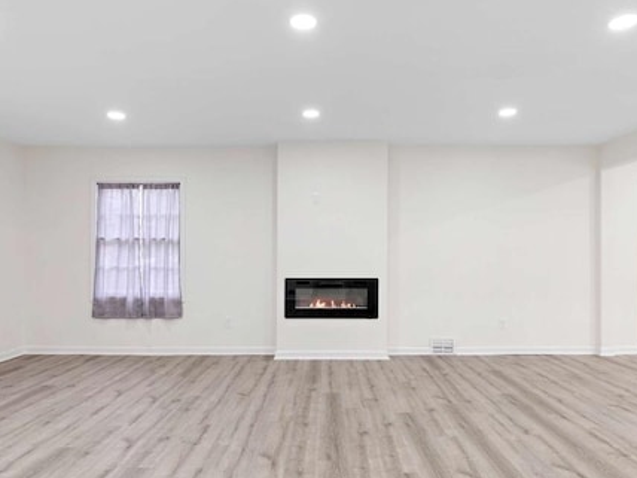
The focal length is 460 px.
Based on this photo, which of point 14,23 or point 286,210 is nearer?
point 14,23

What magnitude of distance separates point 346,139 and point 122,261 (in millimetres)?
3300

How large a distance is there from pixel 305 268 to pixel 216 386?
5.97 feet

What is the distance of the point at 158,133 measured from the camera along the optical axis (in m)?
5.34

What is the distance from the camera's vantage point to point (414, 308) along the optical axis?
19.5ft

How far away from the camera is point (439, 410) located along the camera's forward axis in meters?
3.74

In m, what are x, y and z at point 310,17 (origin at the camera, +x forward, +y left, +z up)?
(2.63, 0.05, 1.25)

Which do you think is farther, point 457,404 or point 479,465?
point 457,404

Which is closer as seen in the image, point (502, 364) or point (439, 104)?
point (439, 104)

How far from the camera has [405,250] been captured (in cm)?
598

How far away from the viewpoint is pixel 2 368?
5217 mm

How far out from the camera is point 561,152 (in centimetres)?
601

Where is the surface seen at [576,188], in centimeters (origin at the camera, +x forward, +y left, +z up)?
(598, -336, 65)

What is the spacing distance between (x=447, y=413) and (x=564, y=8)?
2916 mm

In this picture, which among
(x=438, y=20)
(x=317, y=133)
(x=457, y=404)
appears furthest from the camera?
(x=317, y=133)

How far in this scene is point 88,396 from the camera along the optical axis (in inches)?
163

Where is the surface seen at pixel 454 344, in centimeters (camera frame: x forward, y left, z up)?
(589, -176, -137)

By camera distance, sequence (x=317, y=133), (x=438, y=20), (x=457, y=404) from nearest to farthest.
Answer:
(x=438, y=20) < (x=457, y=404) < (x=317, y=133)

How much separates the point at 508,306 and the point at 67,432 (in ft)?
16.6

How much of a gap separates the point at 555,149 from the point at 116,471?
599 centimetres

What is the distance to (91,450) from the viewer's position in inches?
117

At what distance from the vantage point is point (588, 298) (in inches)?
234

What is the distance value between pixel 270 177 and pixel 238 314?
185cm
